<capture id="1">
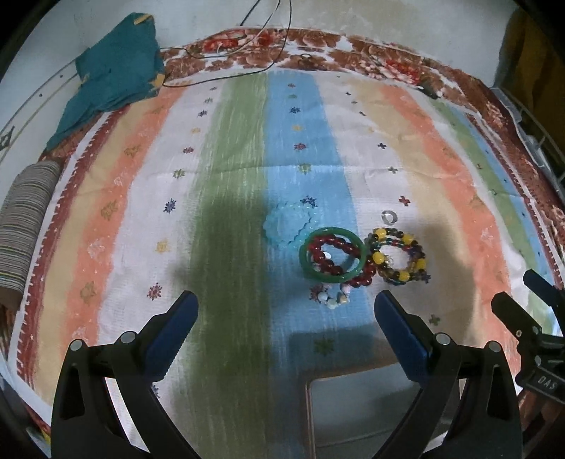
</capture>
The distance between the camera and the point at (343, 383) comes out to 16.6 cm.
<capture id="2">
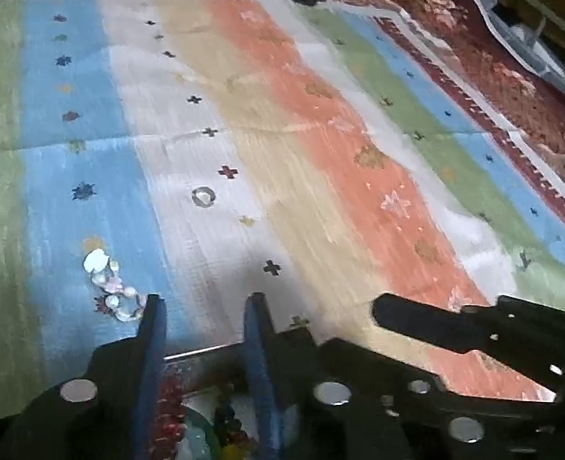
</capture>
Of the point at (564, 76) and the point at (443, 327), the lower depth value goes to the point at (443, 327).
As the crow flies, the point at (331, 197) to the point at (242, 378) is 23.0 cm.
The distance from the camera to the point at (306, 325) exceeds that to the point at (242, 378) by 4.9 cm.
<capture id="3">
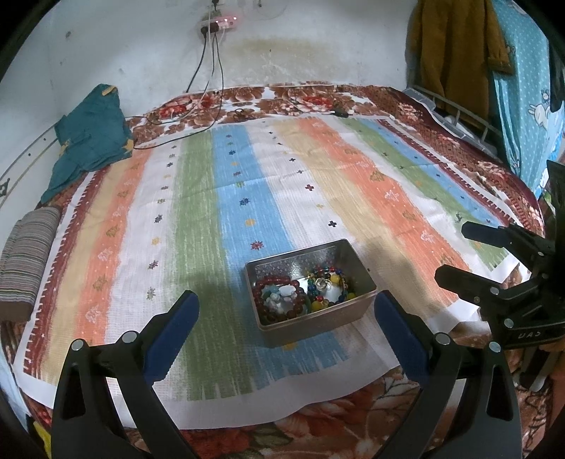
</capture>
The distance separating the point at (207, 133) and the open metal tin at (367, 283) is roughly 70.7 cm.
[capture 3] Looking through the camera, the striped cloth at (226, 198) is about 44.5 cm away.
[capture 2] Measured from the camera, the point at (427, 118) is 68.2 cm away.
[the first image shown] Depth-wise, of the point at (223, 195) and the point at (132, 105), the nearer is the point at (223, 195).
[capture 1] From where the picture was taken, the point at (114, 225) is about 24.8 cm away.
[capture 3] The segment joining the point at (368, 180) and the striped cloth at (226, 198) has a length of 33.9 cm.
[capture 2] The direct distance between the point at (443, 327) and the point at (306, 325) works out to 17.4 cm.
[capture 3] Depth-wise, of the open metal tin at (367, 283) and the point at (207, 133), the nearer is the open metal tin at (367, 283).
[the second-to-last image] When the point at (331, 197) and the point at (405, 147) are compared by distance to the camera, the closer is the point at (331, 197).
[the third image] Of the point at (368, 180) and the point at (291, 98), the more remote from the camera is the point at (291, 98).
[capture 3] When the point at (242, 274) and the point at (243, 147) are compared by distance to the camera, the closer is the point at (242, 274).
